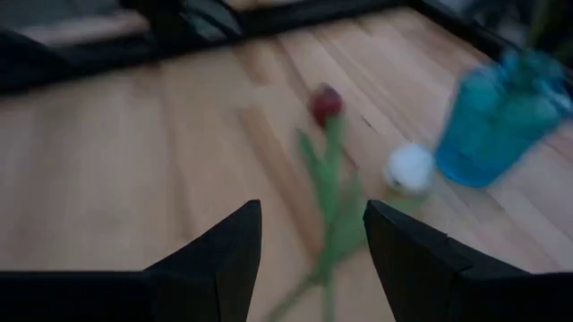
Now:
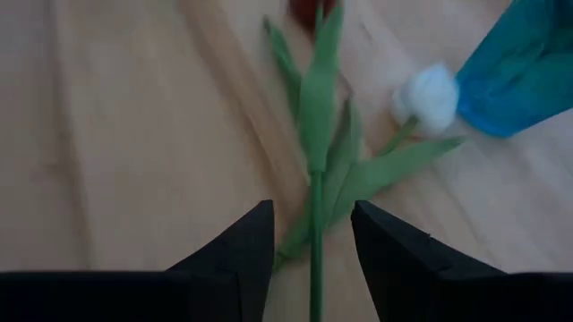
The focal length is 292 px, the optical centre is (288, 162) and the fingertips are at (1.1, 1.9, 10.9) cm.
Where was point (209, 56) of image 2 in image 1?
[262, 155]
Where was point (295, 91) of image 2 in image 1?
[314, 170]
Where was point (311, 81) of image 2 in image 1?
[327, 163]
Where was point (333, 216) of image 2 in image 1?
[344, 253]
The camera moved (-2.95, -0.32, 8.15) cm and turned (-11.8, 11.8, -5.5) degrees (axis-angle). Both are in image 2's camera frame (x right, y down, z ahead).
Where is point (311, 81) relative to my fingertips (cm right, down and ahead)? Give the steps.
Match in image 1: (327, 163)
Lens distortion: small
With the camera's turn undone = (327, 163) rotated by (11.8, -11.8, 5.5) degrees = (269, 103)
Parallax in x = 269 - 311 = -42 px
Pixels from centre = 269 - 288 = -19 px
Depth = (focal length × move right - pixels from centre × move ahead) / parallax = (292 × (-2.95) - (-19) × 8.15) / (-42) = (-861.4 - (-154.85)) / (-42) = -706.55 / (-42) = 16.8 cm
Right of the camera = (x - centre x) × depth / focal length = (311 - 288) × 16.8 / 292 = 1.3 cm
Down from the camera = (y - centre y) × depth / focal length = (81 - 162) × 16.8 / 292 = -4.7 cm
From the fingertips = (right, down, depth) - fingertips = (1.3, -4.7, 16.8) - (1.1, 1.9, 10.9) = (0.2, -6.6, 5.9) cm
Between the fingers? no
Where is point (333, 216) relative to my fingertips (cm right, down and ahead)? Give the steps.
Match in image 1: (344, 253)
Lens distortion: small
With the camera's turn undone = (344, 253) rotated by (11.8, -11.8, 5.5) degrees = (276, 191)
Parallax in x = 276 - 333 = -57 px
Pixels from centre = 276 - 288 = -12 px
Depth = (focal length × move right - pixels from centre × move ahead) / parallax = (292 × (-2.95) - (-12) × 8.15) / (-57) = (-861.4 - (-97.8)) / (-57) = -763.6 / (-57) = 13.4 cm
Right of the camera = (x - centre x) × depth / focal length = (333 - 288) × 13.4 / 292 = 2.1 cm
Down from the camera = (y - centre y) × depth / focal length = (216 - 162) × 13.4 / 292 = 2.5 cm
From the fingertips = (right, down, depth) - fingertips = (2.1, 2.5, 13.4) - (1.1, 1.9, 10.9) = (1.0, 0.6, 2.5) cm
Between the fingers? no
